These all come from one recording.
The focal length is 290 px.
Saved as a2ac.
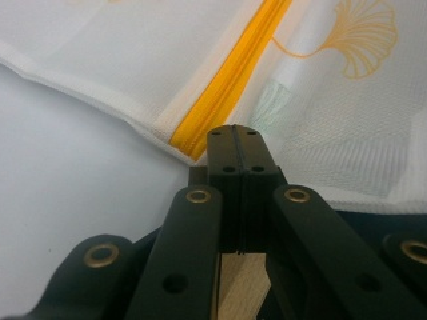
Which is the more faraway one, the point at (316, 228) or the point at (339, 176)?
the point at (339, 176)
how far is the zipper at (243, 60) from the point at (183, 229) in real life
approx. 9.0 cm
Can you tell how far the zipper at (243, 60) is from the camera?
approx. 12.7 cm
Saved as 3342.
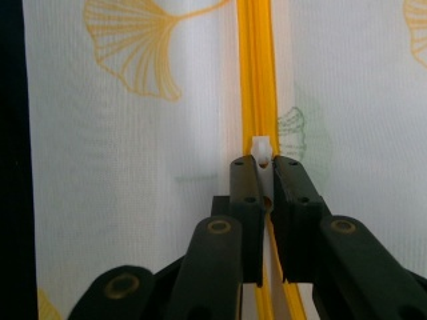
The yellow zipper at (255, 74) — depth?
approx. 11.3 cm
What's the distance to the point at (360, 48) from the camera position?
approx. 11.5 cm
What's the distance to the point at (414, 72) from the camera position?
approx. 11.4 cm
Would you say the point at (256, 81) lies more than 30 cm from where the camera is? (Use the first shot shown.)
nope
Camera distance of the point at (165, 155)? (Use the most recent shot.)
approx. 11.5 cm
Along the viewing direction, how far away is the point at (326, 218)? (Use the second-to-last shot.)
approx. 6.5 cm
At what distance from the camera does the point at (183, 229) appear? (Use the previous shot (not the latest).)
approx. 6.2 cm
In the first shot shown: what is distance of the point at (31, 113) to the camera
approx. 11.6 cm
